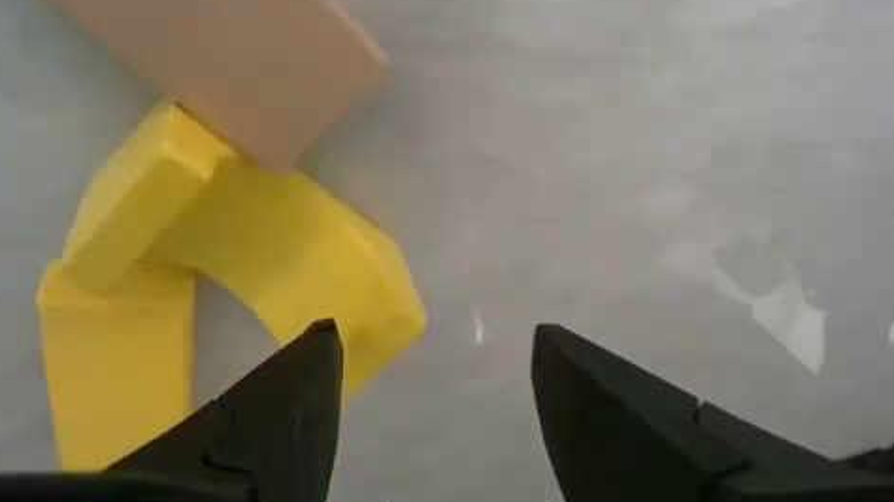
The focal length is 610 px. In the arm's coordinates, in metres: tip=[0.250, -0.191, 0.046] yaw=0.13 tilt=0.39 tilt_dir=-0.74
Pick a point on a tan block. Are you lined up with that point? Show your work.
Tan block: pixel (161, 10)
Spot straight below the gripper: (404, 268)
Gap right in the picture ~ -0.037 m
Gap up in the picture ~ 0.053 m
Picture right, in the arm's axes = (cos(yaw), sin(yaw)) = (cos(0.13), sin(0.13)) = (0.992, 0.130)
Picture up, in the arm's axes = (-sin(yaw), cos(yaw)) = (-0.130, 0.992)
Move = gap right * picture right + gap up * picture up = -0.037 * (0.992, 0.130) + 0.053 * (-0.130, 0.992) = (-0.044, 0.048) m
Target = tip + move = (0.250, -0.191) + (-0.044, 0.048) = (0.206, -0.143) m
Length of the move = sqrt((-0.044)**2 + 0.048**2) = 0.065 m
Lined up (within 0.02 m)? 0.065 >= 0.02, so no
